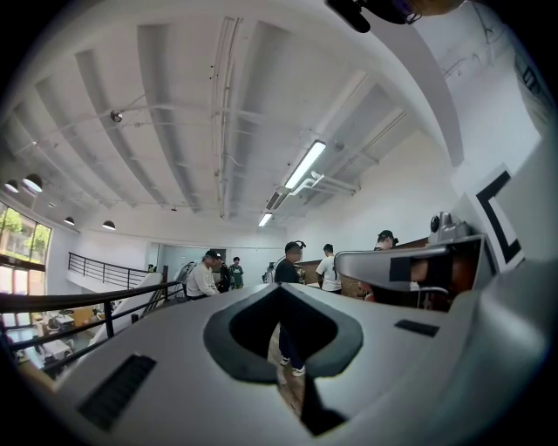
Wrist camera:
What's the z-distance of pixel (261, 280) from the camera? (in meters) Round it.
Estimated at 5.05 meters.
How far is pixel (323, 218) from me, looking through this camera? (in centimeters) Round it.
About 376 centimeters from the camera.
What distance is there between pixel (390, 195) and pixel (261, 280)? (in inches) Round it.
Somewhere around 199 inches.
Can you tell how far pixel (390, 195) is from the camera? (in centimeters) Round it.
About 200 centimeters from the camera.
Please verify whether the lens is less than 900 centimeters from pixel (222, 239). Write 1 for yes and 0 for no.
1
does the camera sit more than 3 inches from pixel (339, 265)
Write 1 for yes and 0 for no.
1
